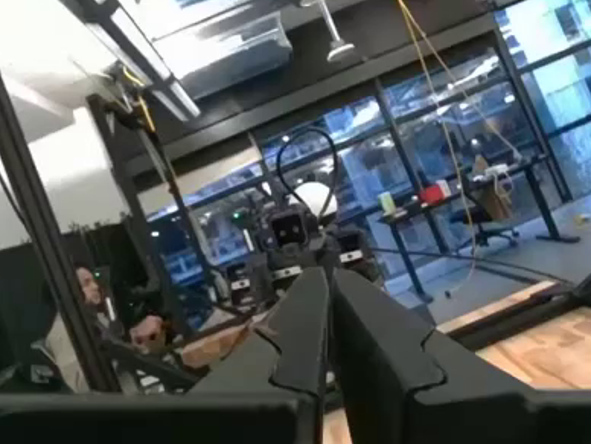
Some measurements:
Pixel [145, 101] sits 13.3 ft from the camera.
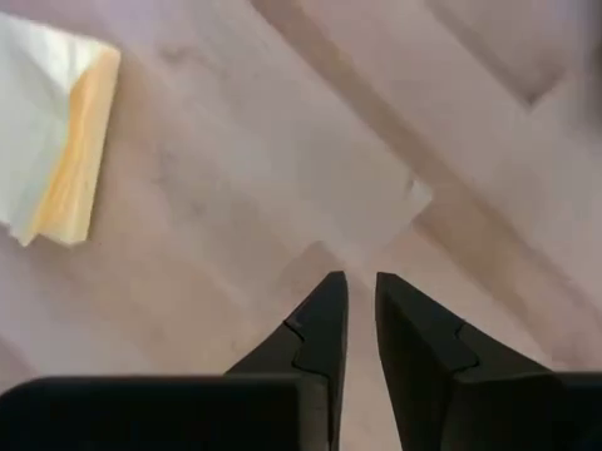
Pixel [583, 238] sits 0.5 ft from the camera.
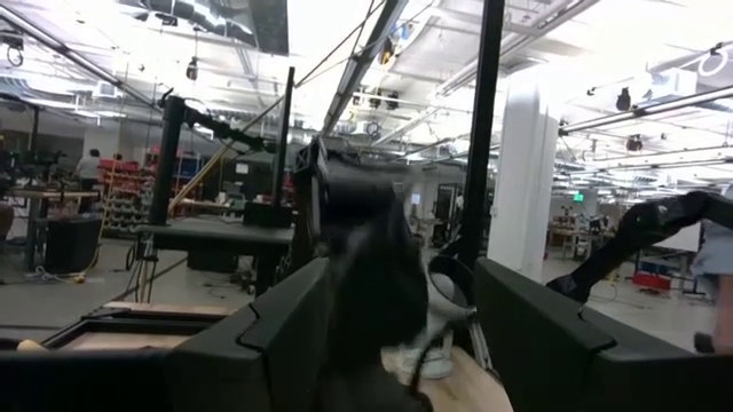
Pixel [568, 251] sits 17.2 ft from the camera.
